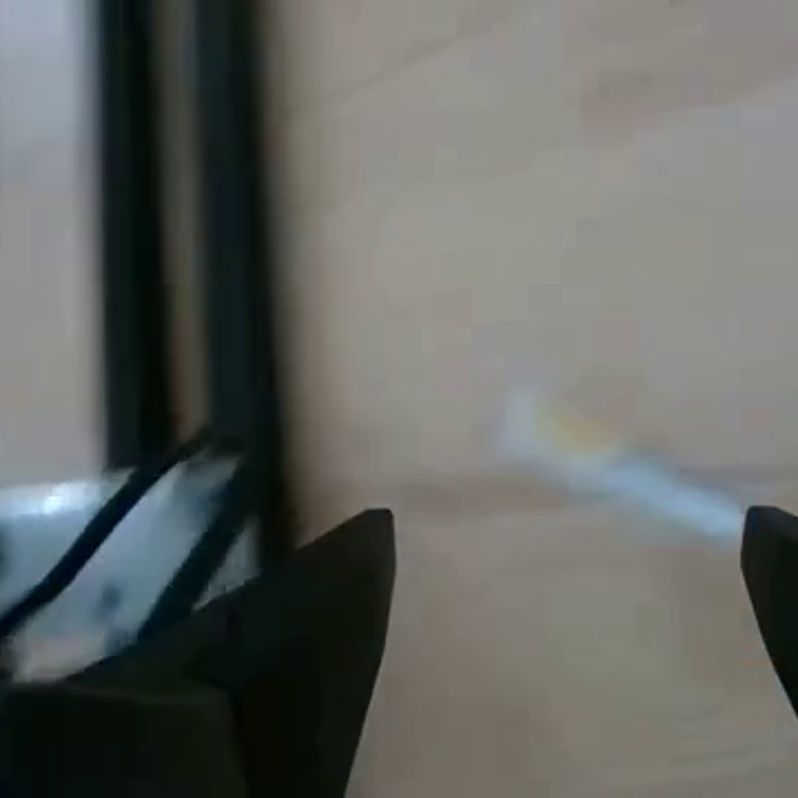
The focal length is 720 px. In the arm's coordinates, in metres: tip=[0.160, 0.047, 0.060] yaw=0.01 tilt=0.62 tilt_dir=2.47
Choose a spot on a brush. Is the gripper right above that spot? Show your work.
Brush: at (615, 462)
Where the gripper would land: (703, 487)
Error right in the picture: about -0.024 m
Error up in the picture: about 0.005 m
Picture right, in the arm's axes = (cos(yaw), sin(yaw)) = (cos(0.01), sin(0.01)) = (1.000, 0.010)
Picture up, in the arm's axes = (-sin(yaw), cos(yaw)) = (-0.010, 1.000)
Move = error right * picture right + error up * picture up = -0.024 * (1.000, 0.010) + 0.005 * (-0.010, 1.000) = (-0.024, 0.005) m
Target = tip + move = (0.160, 0.047) + (-0.024, 0.005) = (0.136, 0.052) m
Distance to move = sqrt((-0.024)^2 + 0.005^2) = 0.025 m
Lined up (within 0.02 m)? 0.025 >= 0.02, so no
